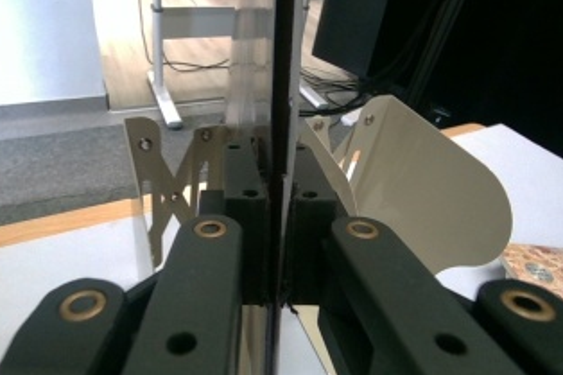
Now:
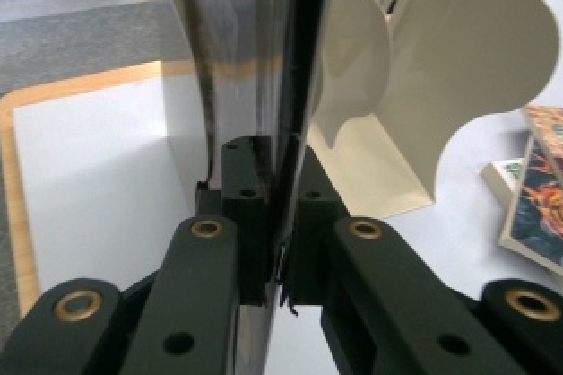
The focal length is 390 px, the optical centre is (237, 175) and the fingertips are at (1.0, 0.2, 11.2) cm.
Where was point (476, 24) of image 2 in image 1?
[434, 177]
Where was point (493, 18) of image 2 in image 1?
[448, 175]
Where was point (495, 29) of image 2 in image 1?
[452, 184]
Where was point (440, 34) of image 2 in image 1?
[403, 182]
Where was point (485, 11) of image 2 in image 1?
[439, 167]
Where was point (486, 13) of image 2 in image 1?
[441, 169]
